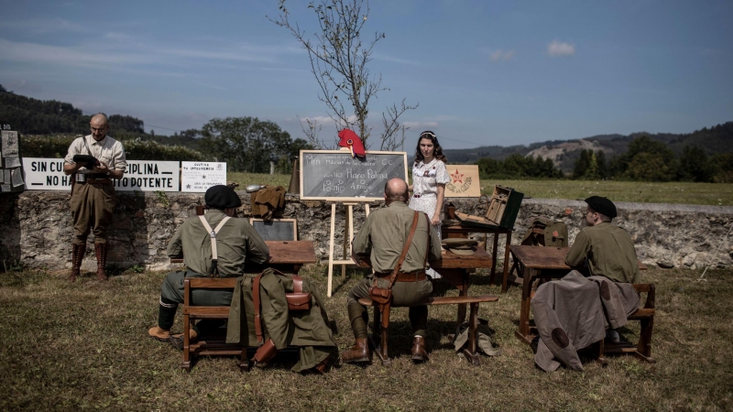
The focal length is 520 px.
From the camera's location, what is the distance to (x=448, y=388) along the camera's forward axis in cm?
427

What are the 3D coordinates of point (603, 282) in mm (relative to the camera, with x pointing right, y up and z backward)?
(2153, -696, -4699)

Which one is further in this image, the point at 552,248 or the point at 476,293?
the point at 476,293

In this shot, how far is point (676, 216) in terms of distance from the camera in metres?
8.52

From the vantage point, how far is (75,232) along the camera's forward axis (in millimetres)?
6789

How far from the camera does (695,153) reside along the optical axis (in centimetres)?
5109

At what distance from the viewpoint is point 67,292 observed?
20.9 feet

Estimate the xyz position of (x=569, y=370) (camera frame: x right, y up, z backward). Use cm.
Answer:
(183, -149, -467)

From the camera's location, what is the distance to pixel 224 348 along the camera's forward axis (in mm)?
4695

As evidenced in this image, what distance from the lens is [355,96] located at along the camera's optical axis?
8.67 meters

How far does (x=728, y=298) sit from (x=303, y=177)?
617cm

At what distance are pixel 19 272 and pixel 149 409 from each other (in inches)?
182

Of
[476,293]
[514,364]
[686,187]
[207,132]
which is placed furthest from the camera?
[207,132]

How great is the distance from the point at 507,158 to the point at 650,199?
33082 millimetres

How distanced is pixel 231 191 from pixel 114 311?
2.38 m

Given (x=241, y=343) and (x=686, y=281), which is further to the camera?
(x=686, y=281)

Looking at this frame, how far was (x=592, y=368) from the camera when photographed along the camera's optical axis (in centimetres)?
474

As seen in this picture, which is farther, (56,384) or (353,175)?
(353,175)

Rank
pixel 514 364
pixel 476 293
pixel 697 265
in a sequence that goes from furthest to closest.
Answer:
1. pixel 697 265
2. pixel 476 293
3. pixel 514 364

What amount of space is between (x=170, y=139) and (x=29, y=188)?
170 ft

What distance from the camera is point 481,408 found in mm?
3971

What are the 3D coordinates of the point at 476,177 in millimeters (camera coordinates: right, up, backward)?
(1787, 467, -8367)

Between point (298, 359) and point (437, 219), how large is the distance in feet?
7.91
